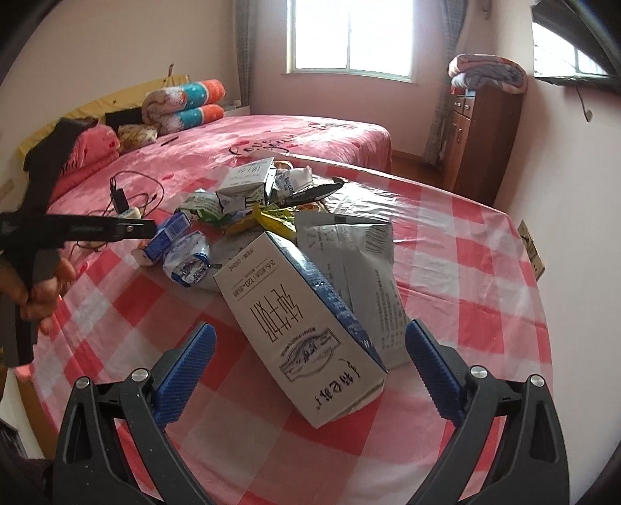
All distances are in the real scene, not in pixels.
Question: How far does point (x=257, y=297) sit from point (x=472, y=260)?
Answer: About 256 mm.

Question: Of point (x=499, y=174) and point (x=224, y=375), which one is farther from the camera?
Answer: Point (x=499, y=174).

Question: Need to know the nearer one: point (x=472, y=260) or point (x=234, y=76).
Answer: Point (x=472, y=260).

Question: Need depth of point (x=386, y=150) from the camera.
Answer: About 1359 mm.

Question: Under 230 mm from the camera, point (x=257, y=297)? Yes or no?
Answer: Yes.

